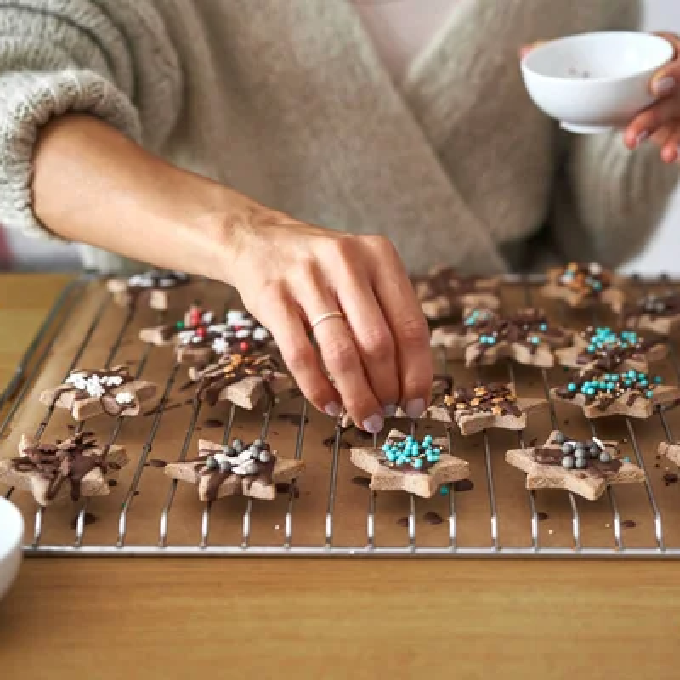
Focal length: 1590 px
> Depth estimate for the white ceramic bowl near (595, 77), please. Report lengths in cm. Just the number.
95.1
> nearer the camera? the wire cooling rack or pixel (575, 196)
wire cooling rack
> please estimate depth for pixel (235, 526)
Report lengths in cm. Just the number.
76.2
